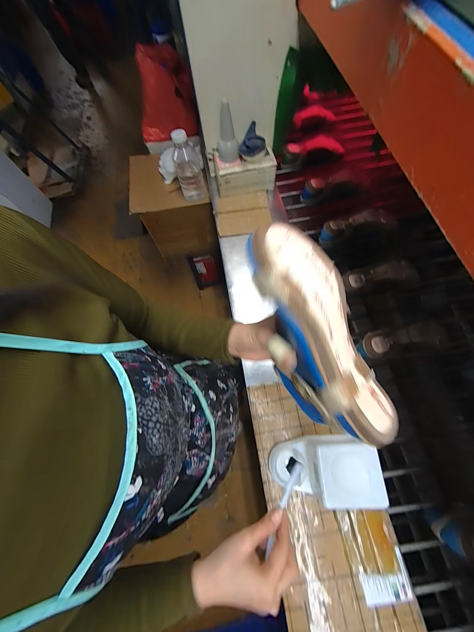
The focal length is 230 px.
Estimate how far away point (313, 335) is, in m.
0.201
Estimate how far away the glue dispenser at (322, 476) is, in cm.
43.8
